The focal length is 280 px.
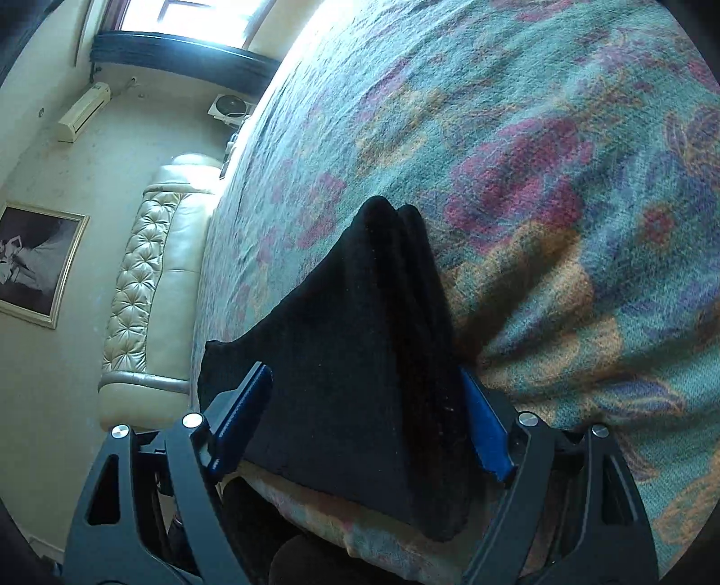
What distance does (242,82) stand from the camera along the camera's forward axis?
2.105 m

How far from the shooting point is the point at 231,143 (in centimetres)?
176.2

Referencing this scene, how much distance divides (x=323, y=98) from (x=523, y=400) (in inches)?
14.82

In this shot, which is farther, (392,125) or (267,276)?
(267,276)

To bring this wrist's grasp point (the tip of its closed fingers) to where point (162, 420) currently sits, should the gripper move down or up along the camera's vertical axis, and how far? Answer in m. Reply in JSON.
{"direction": "down", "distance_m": 0.591}

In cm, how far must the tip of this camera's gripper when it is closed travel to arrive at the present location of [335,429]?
5.0

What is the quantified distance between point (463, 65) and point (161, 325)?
5.149 ft

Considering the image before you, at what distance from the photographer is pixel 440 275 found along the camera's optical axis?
0.398ft

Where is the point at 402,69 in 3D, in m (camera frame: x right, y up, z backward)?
(0.032, 0.172, -0.163)

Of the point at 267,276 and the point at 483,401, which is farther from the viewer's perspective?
the point at 267,276

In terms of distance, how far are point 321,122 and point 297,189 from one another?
8.8 cm

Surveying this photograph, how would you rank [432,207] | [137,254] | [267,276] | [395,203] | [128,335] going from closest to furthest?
[432,207]
[395,203]
[267,276]
[128,335]
[137,254]

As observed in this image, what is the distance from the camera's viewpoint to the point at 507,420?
0.072 metres

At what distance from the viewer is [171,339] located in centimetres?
116.9

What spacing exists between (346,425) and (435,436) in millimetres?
57

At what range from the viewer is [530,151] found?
8.7 centimetres

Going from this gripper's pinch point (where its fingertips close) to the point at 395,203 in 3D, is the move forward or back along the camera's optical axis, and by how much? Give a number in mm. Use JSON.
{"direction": "forward", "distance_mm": 22}

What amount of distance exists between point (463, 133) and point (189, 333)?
148.9 cm

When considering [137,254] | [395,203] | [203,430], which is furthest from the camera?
[137,254]

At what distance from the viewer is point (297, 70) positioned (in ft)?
1.759

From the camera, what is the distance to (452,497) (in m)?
0.086

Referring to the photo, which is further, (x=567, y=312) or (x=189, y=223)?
(x=189, y=223)

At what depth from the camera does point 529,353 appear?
0.084 m

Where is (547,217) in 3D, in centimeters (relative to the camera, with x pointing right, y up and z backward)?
(6.8, 2.7, -8.2)

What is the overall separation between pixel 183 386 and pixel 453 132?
1455 mm

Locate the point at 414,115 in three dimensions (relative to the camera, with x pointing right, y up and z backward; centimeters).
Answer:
(3.2, 10.9, -14.5)

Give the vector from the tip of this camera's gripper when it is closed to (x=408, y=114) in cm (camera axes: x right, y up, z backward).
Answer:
(2.9, 15.1, -2.1)
